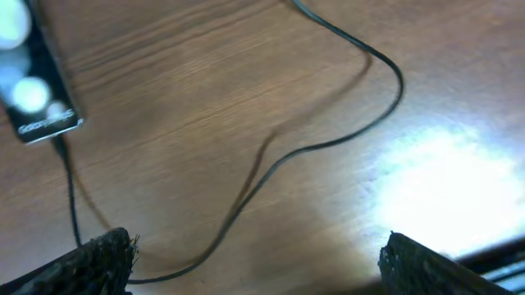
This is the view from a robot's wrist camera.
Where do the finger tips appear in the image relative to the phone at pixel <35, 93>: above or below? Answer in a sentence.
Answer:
In the image, the finger tips are below the phone at pixel <35, 93>.
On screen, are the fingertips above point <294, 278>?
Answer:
Yes.
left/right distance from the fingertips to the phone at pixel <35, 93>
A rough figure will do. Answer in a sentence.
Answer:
The lateral move that lines the hand up with the phone at pixel <35, 93> is 23 centimeters left.
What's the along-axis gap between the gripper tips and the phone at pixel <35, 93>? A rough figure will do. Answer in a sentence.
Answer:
In the pointing direction, the distance still to close between the jaws and the phone at pixel <35, 93> is 19 centimeters.
